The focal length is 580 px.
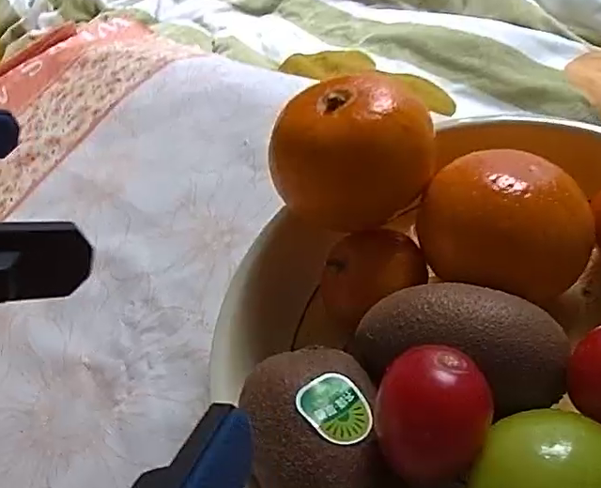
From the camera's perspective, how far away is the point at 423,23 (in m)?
0.650

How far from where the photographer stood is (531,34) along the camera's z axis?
57.5 cm

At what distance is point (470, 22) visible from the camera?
61.2 cm

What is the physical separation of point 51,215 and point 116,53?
0.175 meters

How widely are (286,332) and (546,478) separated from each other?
0.384 ft

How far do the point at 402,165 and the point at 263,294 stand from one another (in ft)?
0.228

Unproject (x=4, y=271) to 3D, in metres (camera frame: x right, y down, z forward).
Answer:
(-0.067, 0.005, 0.117)

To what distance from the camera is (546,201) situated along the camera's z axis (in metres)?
0.168

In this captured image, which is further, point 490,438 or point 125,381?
point 125,381

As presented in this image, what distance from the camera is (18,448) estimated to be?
23.0 cm

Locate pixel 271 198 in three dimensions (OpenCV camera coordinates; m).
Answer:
(-0.014, -0.022, 0.278)

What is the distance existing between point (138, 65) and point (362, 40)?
14.06 inches

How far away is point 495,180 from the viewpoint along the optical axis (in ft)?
0.584

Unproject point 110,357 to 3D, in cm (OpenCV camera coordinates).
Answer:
(-8.7, 4.9, 24.6)

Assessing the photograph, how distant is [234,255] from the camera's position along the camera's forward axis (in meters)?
0.262

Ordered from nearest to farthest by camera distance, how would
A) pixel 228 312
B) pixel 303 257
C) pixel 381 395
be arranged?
pixel 381 395, pixel 228 312, pixel 303 257

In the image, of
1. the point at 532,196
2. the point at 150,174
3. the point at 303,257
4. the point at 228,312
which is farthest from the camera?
the point at 150,174

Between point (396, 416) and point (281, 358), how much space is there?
1.72 inches

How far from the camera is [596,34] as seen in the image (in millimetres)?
574

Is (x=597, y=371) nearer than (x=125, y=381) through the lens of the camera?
Yes

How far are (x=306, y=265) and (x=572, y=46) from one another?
498mm

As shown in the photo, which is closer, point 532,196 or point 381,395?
point 381,395

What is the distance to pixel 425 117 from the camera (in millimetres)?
188
